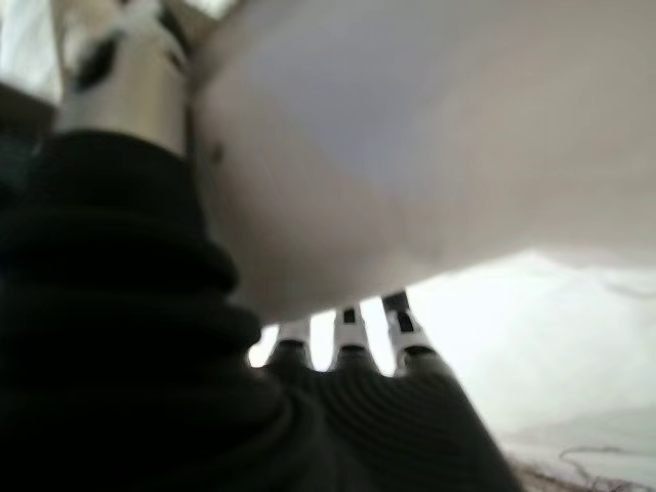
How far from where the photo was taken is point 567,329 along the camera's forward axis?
0.838 ft

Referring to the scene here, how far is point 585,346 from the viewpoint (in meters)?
0.258

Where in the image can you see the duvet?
(431, 154)
